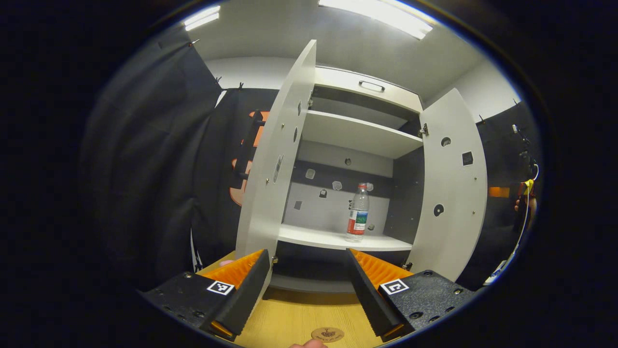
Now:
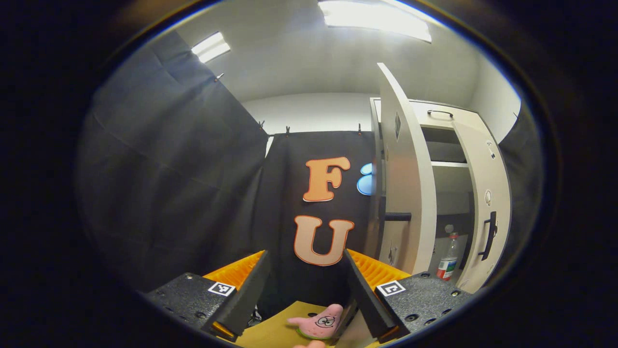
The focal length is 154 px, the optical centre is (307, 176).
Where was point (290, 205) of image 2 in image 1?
[230, 151]
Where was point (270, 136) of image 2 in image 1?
[223, 90]
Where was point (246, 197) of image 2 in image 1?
[193, 143]
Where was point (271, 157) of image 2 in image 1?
[220, 108]
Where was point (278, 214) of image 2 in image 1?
[219, 159]
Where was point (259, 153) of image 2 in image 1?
[210, 104]
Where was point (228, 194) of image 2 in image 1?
[178, 139]
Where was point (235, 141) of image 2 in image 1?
[191, 93]
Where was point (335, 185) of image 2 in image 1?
hidden
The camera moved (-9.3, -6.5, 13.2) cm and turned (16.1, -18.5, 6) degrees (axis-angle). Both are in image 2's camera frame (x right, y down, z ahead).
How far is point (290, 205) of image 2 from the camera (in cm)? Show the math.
In image 1: (230, 151)
Lens distortion: too large to triangulate
Depth ≈ 90.4 cm
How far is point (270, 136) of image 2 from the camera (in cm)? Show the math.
In image 1: (223, 90)
Lens distortion: too large to triangulate
Depth ≈ 116.4 cm
